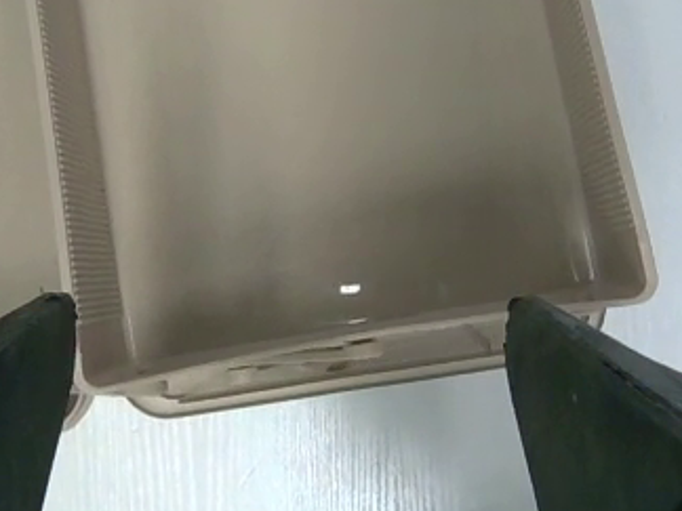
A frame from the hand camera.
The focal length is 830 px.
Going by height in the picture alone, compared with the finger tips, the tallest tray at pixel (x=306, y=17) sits higher.
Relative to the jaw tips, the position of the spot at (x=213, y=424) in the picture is lower.
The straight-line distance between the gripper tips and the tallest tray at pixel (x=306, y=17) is 15.9 cm.
